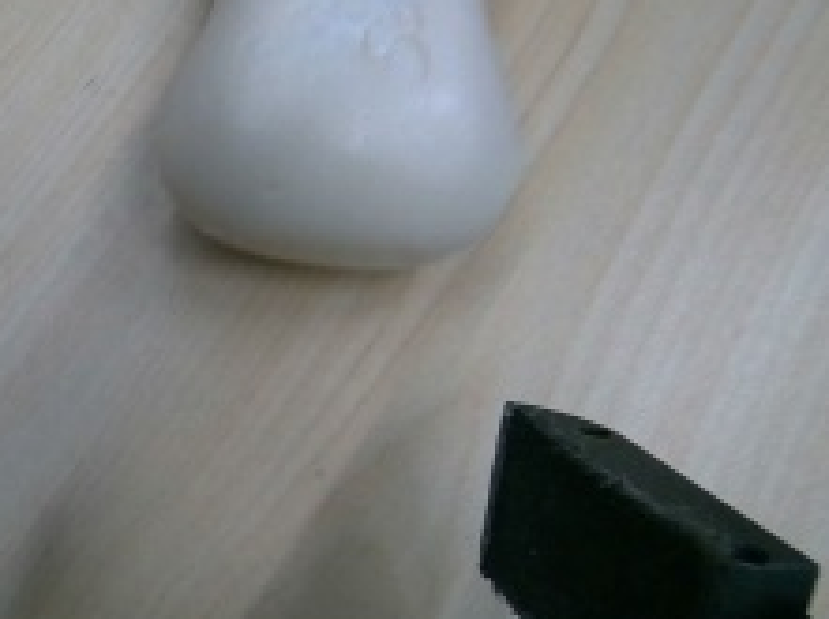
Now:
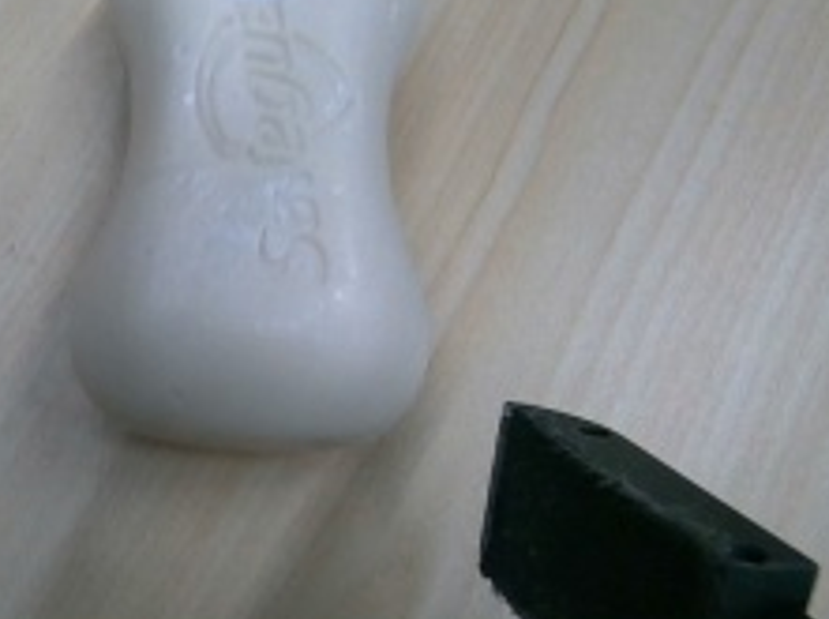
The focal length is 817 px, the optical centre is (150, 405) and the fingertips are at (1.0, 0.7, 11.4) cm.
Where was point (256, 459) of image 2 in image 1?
[335, 281]
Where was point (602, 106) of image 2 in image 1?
out of view
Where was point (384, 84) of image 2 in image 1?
out of view
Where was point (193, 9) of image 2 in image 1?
out of view
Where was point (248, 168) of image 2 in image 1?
out of view
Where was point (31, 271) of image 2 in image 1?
[110, 104]
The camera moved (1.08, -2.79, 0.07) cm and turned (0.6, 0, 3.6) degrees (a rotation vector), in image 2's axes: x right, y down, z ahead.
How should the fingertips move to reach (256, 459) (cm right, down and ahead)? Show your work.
Same point in image 1: (335, 281)
Lens distortion: small
Corrected for the turn = (335, 281) rotated by (-0.6, 0, -3.6) degrees = (327, 278)
Shift in y = 278 - 459 = -181 px
Pixels from centre = 278 - 405 = -127 px
Depth = (focal length * move down - pixels from centre * move ahead) / shift = (817 * (-2.79) - (-127) * 0.07) / (-181) = (-2279.43 - (-8.89)) / (-181) = -2270.54 / (-181) = 12.5 cm
Right of the camera = (x - centre x) * depth / focal length = (256 - 150) * 12.5 / 817 = 1.6 cm
Down from the camera = (y - centre y) * depth / focal length = (459 - 405) * 12.5 / 817 = 0.8 cm
From the fingertips = (right, down, depth) - fingertips = (1.6, 0.8, 12.5) - (1.0, 0.7, 11.4) = (0.6, 0.1, 1.1) cm
Between the fingers? maybe
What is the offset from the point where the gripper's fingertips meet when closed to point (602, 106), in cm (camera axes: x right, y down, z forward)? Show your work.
Same point in image 1: out of view, so can't triangulate
Depth by eye ≈ 14.6 cm
Right of the camera = (x - centre x) * depth / focal length = (602 - 150) * 14.6 / 817 = 8.1 cm
Down from the camera = (y - centre y) * depth / focal length = (106 - 405) * 14.6 / 817 = -5.3 cm
From the fingertips = (right, down, depth) - fingertips = (8.1, -5.3, 14.6) - (1.0, 0.7, 11.4) = (7.1, -6.0, 3.2) cm
Between the fingers? no
